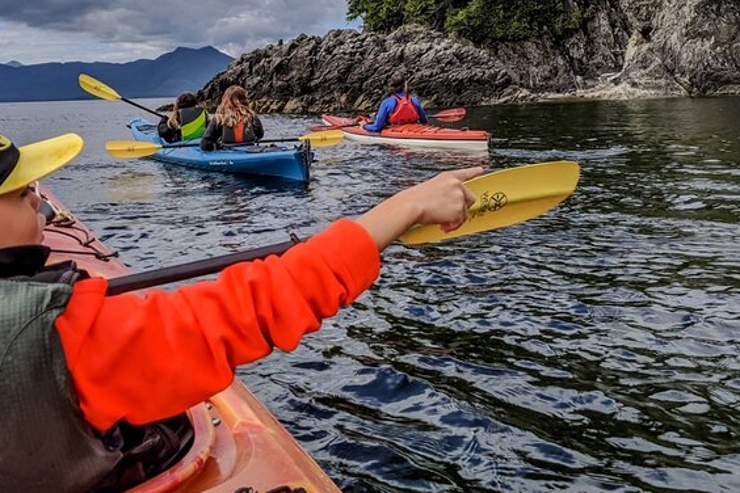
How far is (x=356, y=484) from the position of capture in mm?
3386

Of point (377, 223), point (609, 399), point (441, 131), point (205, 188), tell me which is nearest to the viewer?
point (377, 223)

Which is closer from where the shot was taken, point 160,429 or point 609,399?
point 160,429

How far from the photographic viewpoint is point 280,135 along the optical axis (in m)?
22.7

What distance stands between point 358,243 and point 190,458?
1151 millimetres

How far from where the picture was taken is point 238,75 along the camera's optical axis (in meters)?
44.0

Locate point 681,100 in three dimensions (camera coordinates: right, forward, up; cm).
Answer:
(1379, 3197, 649)

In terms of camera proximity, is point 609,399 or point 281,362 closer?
point 609,399

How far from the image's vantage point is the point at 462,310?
18.4ft

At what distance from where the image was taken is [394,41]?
131ft

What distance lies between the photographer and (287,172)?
12.2 metres

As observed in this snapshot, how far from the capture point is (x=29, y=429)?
164 centimetres

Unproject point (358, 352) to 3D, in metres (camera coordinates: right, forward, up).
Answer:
(-0.08, 5.01, -0.74)

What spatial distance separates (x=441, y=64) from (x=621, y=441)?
35382 mm

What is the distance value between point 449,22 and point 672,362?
38.4 m

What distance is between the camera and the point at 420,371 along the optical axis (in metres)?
4.60

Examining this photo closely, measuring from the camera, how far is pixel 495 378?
4.45 meters

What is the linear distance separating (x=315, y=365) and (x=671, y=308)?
8.73 ft

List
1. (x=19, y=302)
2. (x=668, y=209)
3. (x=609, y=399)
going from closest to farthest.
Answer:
(x=19, y=302)
(x=609, y=399)
(x=668, y=209)

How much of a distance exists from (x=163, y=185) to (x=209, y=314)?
11799mm

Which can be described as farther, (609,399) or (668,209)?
(668,209)

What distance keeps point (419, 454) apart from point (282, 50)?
133ft

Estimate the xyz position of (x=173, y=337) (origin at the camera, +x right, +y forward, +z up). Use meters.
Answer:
(-0.45, 1.64, -0.21)
